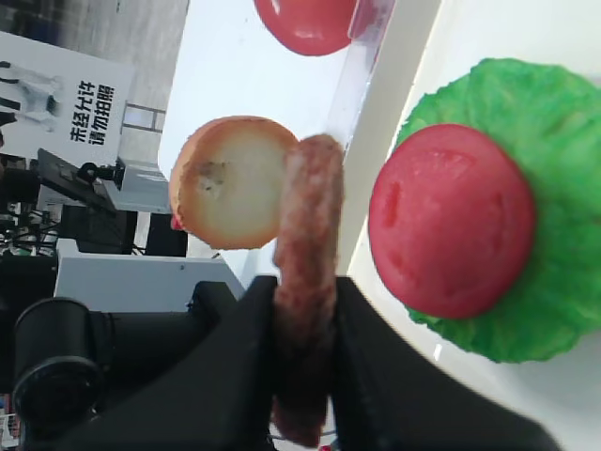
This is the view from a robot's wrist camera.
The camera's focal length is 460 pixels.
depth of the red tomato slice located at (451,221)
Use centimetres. 19.3 centimetres.
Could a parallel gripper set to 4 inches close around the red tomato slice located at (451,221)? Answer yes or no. Yes.
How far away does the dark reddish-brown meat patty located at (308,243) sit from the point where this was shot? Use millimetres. 101 millimetres.
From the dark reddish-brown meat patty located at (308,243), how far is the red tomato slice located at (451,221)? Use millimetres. 110 millimetres.
